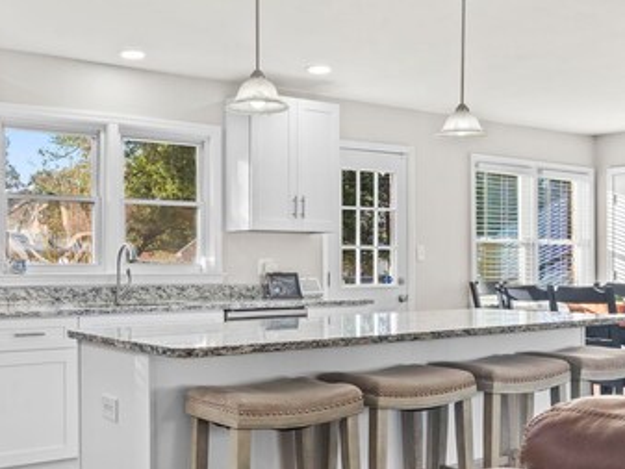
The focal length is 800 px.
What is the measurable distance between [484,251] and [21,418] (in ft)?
14.6

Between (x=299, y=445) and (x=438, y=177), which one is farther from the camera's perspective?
(x=438, y=177)

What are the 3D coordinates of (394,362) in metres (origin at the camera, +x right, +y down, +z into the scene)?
(0.31, 0.49, 3.08)

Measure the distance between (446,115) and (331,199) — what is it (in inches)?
65.6

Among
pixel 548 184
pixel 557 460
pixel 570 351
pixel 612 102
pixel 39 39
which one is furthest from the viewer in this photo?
pixel 548 184

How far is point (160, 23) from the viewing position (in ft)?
13.9

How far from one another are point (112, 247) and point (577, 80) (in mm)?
3376

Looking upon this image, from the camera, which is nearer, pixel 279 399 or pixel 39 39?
pixel 279 399

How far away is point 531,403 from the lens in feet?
11.0

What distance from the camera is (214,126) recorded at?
5442 millimetres

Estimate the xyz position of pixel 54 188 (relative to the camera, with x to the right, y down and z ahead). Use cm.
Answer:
(-160, -29, 490)

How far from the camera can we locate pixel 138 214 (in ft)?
17.0

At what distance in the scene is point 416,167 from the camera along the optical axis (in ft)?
21.9

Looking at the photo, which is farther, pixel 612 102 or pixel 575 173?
pixel 575 173

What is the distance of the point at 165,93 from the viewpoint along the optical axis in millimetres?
5276

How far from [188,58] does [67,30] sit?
0.83m

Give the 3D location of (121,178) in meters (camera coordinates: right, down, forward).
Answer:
(-1.22, -0.35, 5.06)

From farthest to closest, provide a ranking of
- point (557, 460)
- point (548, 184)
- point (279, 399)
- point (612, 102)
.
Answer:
1. point (548, 184)
2. point (612, 102)
3. point (279, 399)
4. point (557, 460)

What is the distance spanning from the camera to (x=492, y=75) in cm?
553

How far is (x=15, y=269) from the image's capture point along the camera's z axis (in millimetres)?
4654

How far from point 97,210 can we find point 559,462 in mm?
4229

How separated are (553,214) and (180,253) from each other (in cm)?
398

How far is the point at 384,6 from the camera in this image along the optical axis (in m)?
4.08
